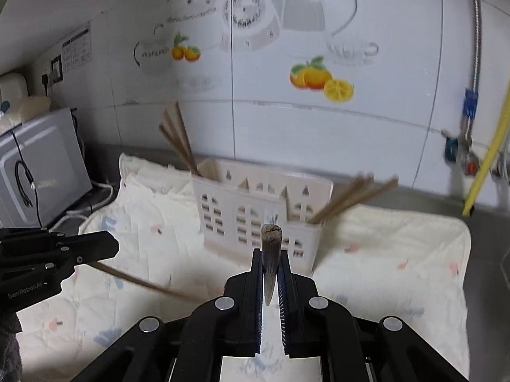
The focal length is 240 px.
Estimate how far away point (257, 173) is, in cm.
36.0
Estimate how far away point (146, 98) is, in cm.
44.4
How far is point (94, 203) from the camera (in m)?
0.52
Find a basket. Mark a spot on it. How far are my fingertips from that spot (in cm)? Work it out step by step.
Where the fingertips would meet: pixel (268, 263), depth: about 12.9 cm
Basket: pixel (238, 197), depth: about 31.2 cm
Ahead = object depth - fingertip depth = 31.2 - 12.9 = 18.3 cm
Right of the fingertips: about -3.8 cm
Down from the fingertips: about -3.5 cm
Distance = sqrt(ahead^2 + right^2 + down^2) = sqrt(18.3^2 + (-3.8)^2 + (-3.5)^2) = 19.0 cm
